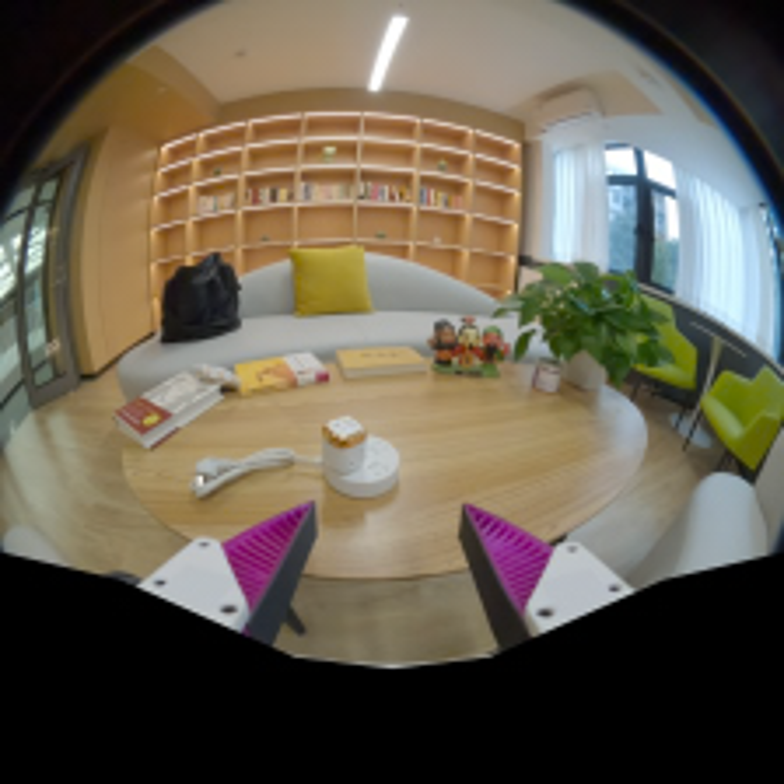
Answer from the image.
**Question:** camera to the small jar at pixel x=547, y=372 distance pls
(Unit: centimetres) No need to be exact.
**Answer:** about 66 cm

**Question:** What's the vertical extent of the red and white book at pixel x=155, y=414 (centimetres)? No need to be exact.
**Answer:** about 4 cm

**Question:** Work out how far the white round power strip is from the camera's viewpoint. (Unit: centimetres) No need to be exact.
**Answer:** about 38 cm

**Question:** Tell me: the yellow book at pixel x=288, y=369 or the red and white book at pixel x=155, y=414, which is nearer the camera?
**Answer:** the red and white book

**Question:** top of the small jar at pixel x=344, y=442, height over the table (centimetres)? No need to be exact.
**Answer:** about 9 cm

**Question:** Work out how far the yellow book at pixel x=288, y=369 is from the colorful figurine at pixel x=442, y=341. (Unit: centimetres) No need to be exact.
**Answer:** about 37 cm

